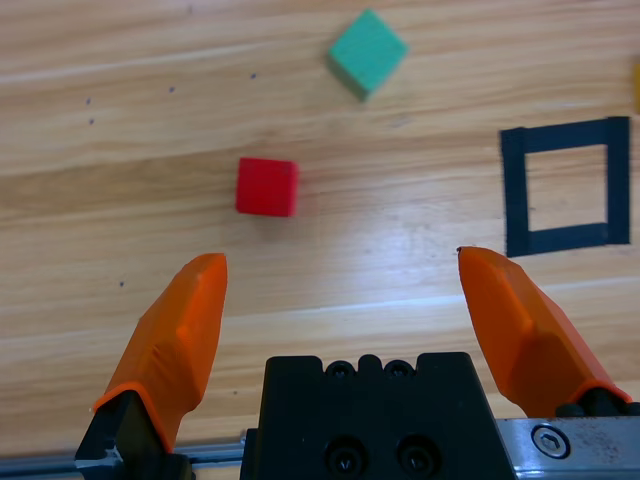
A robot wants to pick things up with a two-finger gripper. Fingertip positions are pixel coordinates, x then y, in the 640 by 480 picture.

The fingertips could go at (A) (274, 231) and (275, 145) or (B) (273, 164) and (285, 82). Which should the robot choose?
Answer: A

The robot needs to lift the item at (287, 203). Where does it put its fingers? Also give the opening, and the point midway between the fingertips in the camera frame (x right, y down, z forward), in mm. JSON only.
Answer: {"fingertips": [[231, 183], [312, 191]], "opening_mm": 65, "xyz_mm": [-37, -44, 310]}

